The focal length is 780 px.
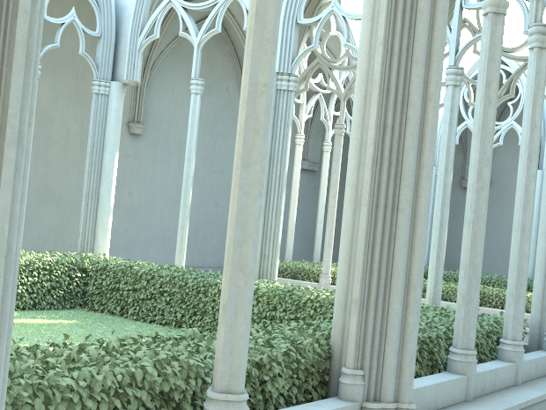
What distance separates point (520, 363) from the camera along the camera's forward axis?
26.0ft

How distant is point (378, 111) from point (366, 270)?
110cm

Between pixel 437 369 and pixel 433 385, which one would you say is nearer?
pixel 433 385

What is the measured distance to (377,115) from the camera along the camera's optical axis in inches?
214

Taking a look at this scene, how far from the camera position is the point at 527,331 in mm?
13729

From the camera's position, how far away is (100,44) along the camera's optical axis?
1423cm

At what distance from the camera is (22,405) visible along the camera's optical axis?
395 cm

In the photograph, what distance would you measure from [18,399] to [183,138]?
18.8 m

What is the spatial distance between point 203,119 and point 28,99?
19.9 m

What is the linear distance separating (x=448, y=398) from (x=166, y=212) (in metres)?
15.9

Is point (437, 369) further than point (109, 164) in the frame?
No

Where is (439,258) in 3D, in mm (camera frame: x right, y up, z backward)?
(2195, -711, -10307)

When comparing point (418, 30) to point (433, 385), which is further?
point (433, 385)

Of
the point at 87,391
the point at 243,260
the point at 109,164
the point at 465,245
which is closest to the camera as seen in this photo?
the point at 87,391

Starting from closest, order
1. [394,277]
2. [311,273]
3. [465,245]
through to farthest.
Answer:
1. [394,277]
2. [465,245]
3. [311,273]

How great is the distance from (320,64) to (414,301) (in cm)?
1246

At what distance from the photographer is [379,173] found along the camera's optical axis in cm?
545

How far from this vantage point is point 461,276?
7.02m

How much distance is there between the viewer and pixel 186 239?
42.8 ft

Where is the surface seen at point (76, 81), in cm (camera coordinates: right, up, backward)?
(-477, 299, -1901)

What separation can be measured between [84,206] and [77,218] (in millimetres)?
5328

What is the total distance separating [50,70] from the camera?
60.3 feet

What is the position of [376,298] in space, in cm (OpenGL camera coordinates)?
(72, -65, -544)
